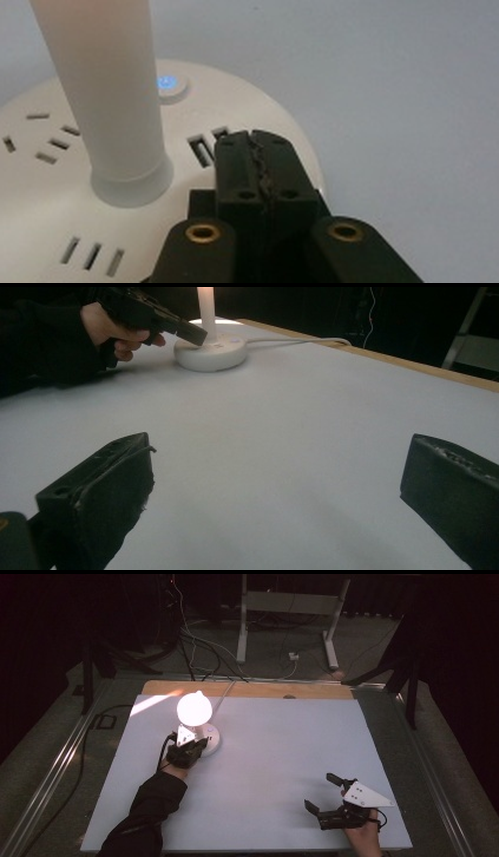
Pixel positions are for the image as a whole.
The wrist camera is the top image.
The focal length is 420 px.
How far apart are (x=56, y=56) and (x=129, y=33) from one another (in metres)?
0.017

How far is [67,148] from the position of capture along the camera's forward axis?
126 mm

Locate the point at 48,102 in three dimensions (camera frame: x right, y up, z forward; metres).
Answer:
(-0.070, 0.014, 0.140)

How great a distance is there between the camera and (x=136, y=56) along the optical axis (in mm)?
84

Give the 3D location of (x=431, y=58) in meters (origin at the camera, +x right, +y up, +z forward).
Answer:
(0.092, 0.042, 0.222)

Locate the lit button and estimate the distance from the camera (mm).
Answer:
(168, 85), 146 mm

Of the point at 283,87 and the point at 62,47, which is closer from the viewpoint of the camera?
the point at 62,47

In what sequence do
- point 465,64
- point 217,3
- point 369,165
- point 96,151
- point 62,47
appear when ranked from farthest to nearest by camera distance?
1. point 217,3
2. point 465,64
3. point 369,165
4. point 96,151
5. point 62,47

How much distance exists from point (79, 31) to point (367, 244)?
2.50 inches

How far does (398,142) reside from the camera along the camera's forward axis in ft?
0.592

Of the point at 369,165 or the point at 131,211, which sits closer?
the point at 131,211

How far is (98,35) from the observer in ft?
0.247

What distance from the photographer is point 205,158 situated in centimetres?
12.9

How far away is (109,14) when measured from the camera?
74 millimetres

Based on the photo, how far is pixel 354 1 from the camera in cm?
25.5

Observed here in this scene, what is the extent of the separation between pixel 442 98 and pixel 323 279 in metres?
0.159

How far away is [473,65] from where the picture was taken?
0.220 m

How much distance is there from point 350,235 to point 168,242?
3.2 centimetres
